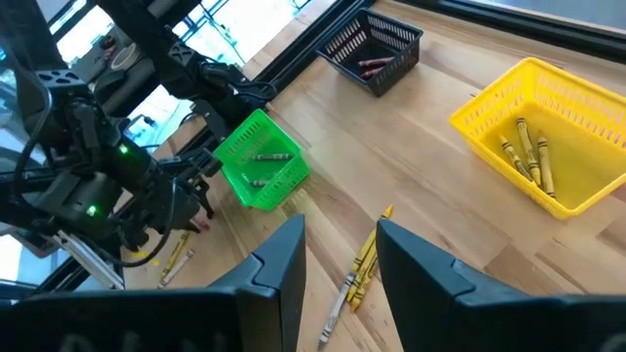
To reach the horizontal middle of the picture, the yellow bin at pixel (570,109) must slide left.
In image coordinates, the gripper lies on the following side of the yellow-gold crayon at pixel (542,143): left.
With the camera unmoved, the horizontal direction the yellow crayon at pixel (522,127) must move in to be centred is left.
